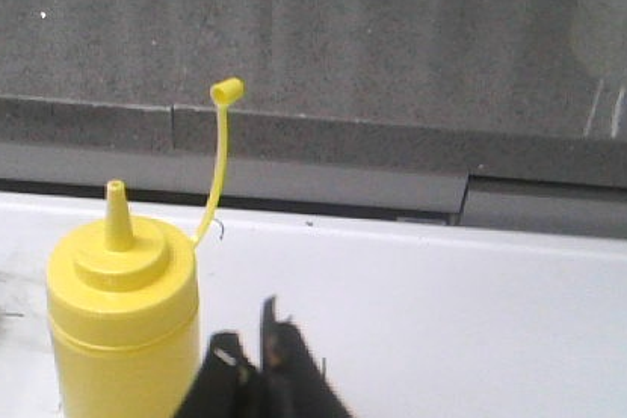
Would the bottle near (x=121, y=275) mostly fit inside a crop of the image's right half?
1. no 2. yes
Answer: 1
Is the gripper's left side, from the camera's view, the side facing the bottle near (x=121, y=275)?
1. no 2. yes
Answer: 2
